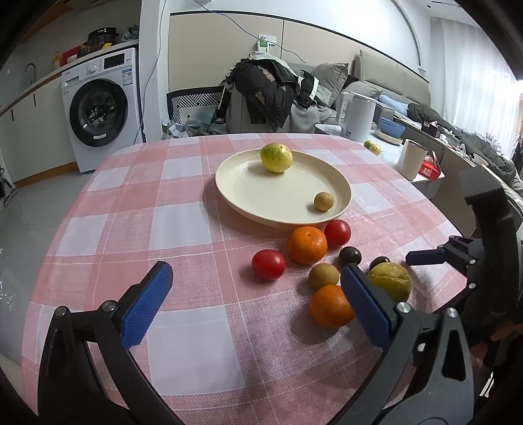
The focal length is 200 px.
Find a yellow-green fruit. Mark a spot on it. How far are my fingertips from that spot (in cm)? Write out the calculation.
Where the fingertips would meet: pixel (255, 256), depth ≈ 13.1 cm
Yellow-green fruit: pixel (276, 158), depth ≈ 31.5 cm
Ahead = object depth - fingertip depth = 31.5 - 13.1 = 18.4 cm
Right of the fingertips ≈ 3.4 cm
Down from the fingertips ≈ -10.9 cm
Distance = sqrt(ahead^2 + right^2 + down^2) = sqrt(18.4^2 + 3.4^2 + (-10.9)^2) = 21.7 cm
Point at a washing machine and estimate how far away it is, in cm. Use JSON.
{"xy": [98, 108], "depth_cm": 102.5}
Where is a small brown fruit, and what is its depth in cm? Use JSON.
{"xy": [324, 201], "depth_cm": 25.3}
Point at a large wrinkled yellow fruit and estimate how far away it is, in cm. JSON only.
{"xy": [391, 281], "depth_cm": 13.2}
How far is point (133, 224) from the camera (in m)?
0.228
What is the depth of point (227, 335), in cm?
13.9
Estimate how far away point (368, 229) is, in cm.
24.6
